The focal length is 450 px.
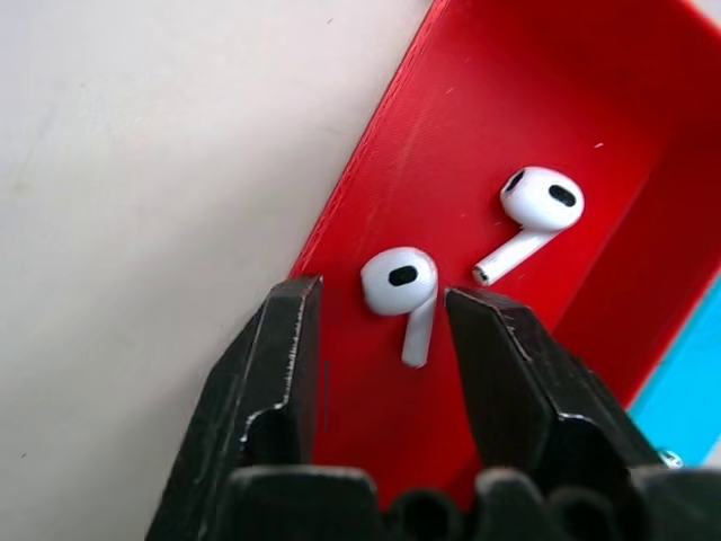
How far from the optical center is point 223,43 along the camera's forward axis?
0.328 feet

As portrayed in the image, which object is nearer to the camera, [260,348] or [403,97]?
[260,348]

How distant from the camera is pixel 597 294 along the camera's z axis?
121 millimetres

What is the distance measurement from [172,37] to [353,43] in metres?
0.041

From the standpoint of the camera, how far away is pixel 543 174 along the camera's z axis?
4.20 inches

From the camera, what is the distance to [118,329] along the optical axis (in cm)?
10.4

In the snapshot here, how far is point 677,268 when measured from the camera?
10.5cm

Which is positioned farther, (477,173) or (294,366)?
(477,173)

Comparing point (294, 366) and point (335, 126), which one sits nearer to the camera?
point (294, 366)

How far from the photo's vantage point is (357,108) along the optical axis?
107mm

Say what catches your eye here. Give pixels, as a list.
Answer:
- red tray [586, 102]

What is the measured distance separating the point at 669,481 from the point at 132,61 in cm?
12.2

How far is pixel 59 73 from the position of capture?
95mm

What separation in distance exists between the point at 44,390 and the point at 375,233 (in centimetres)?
8.6

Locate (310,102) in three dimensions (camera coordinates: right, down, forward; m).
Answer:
(-0.010, -0.040, 0.105)

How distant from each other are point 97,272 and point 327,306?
54 mm

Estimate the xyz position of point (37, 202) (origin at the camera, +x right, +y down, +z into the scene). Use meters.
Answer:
(-0.070, -0.015, 0.098)

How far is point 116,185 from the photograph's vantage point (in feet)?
0.329
